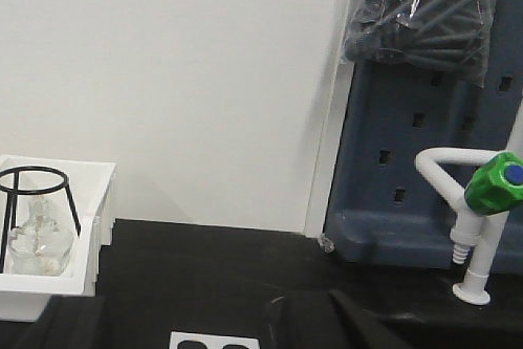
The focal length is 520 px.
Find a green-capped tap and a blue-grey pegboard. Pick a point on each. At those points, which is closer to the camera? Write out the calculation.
Green-capped tap: pixel (499, 187), depth ≈ 40.8 cm
Blue-grey pegboard: pixel (387, 218), depth ≈ 75.4 cm
Comparison: 40.8 < 75.4
Closer to the camera: green-capped tap
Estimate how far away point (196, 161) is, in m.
0.771
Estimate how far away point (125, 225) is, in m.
0.784
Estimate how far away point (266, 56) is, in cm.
71.1
